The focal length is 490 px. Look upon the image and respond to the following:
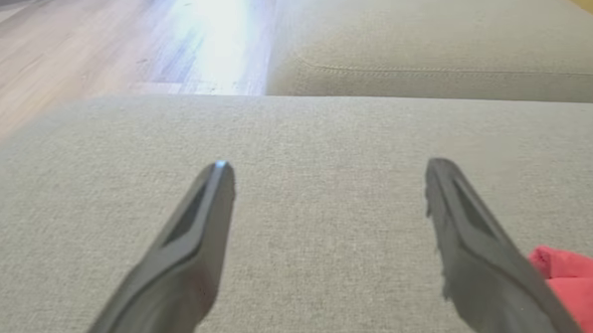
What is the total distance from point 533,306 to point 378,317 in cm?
18.6

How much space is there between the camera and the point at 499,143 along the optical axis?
0.377 meters

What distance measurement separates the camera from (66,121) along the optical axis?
0.441 metres

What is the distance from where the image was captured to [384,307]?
0.252 m

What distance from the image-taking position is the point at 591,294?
0.680 ft

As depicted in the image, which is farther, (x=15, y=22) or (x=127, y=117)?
(x=15, y=22)

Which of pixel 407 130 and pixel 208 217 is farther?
pixel 407 130

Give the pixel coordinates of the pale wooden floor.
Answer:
(167,4)

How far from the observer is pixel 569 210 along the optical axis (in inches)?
12.03

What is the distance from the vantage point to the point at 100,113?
1.480 feet

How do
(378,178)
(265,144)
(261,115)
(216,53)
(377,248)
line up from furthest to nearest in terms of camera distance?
1. (216,53)
2. (261,115)
3. (265,144)
4. (378,178)
5. (377,248)

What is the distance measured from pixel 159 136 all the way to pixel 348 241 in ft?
0.640

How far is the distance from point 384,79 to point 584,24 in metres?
0.360

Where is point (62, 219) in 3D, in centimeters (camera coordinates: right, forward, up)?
(-14.8, 31.9, -3.3)

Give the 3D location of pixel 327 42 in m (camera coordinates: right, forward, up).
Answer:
(0.043, 0.658, 0.172)

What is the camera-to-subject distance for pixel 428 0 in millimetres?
762

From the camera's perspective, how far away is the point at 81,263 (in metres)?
0.286

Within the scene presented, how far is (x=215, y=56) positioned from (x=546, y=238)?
135.6 centimetres
